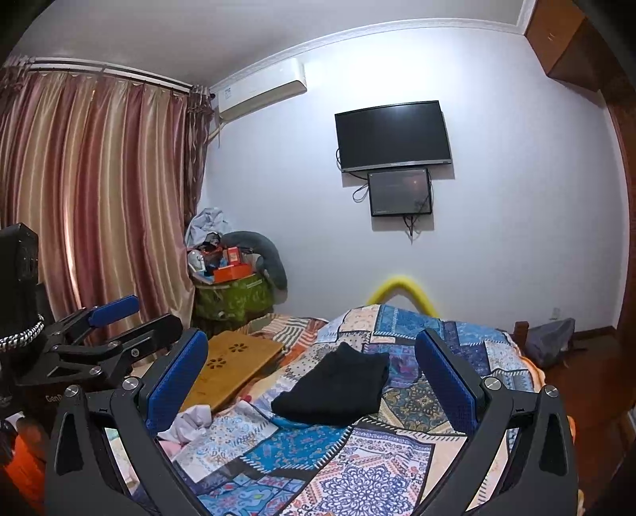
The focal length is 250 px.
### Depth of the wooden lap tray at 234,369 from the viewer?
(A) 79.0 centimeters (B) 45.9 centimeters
(A) 79.0 centimeters

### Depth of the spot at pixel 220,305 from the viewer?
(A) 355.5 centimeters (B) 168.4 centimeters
(B) 168.4 centimeters

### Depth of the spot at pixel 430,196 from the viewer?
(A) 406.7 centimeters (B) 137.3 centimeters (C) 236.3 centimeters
(B) 137.3 centimeters

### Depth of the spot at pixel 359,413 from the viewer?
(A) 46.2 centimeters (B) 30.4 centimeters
(A) 46.2 centimeters

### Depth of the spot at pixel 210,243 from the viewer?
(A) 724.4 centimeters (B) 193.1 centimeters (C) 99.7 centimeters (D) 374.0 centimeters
(B) 193.1 centimeters

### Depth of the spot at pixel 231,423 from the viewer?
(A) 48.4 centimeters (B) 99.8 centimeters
(A) 48.4 centimeters

